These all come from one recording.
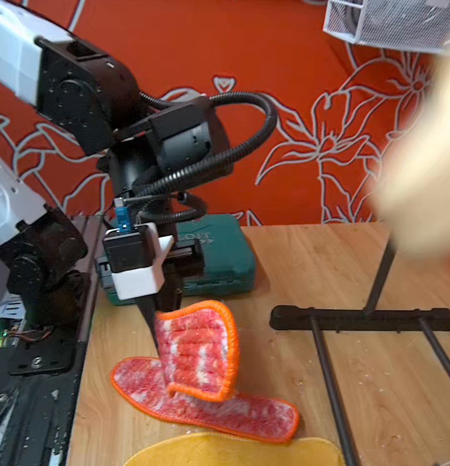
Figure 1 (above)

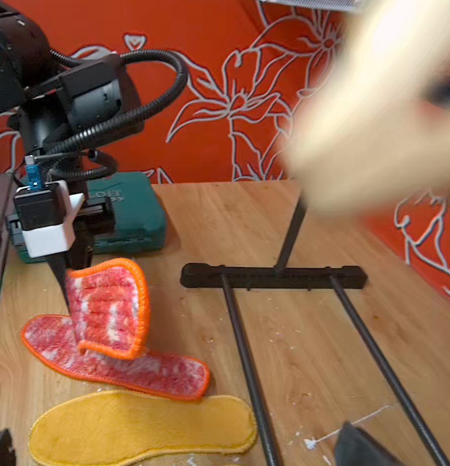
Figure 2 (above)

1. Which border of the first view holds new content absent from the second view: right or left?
left
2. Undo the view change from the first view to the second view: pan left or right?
left
